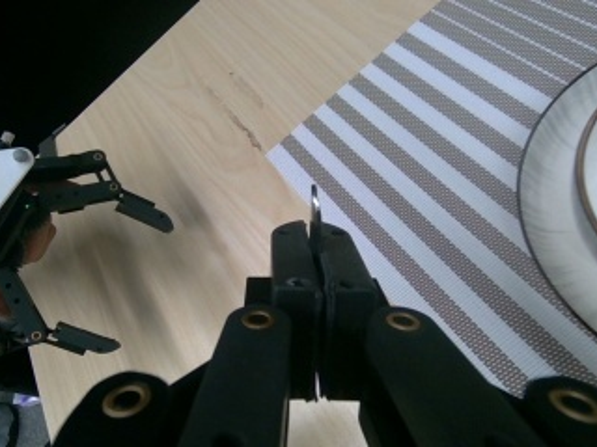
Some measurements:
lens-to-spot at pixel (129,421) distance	0.051 m
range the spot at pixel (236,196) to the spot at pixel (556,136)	0.203 m
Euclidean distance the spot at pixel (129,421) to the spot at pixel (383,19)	0.337 m
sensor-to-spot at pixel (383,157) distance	0.277 m
